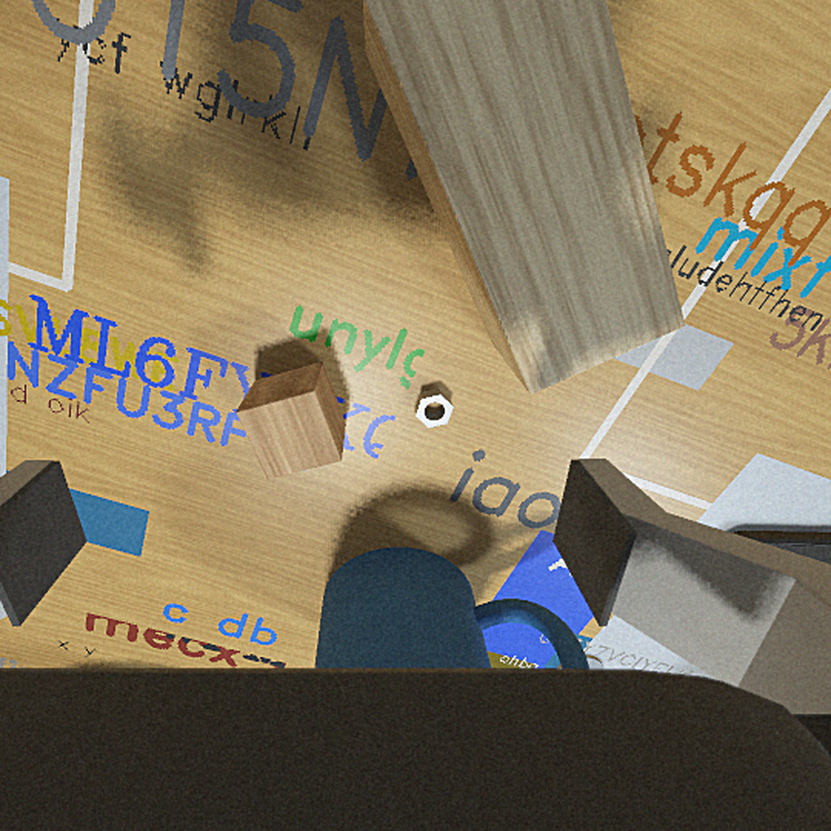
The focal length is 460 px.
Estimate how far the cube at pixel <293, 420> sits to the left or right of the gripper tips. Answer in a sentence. Relative to the jaws, the side-to-side position of the cube at pixel <293, 420> is 1.4 centimetres left.
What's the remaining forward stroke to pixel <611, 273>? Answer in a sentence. The approach-axis offset between the TCP and pixel <611, 273> is 3.9 centimetres.
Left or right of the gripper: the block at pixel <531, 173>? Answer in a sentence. To grasp the block at pixel <531, 173>, the jaws have to slide right.
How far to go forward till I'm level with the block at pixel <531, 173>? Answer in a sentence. The forward offset of the block at pixel <531, 173> from the gripper's fingertips along the gripper's pointing direction is 3.9 centimetres.
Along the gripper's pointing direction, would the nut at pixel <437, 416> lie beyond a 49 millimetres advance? yes
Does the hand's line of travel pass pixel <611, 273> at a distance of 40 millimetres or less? no
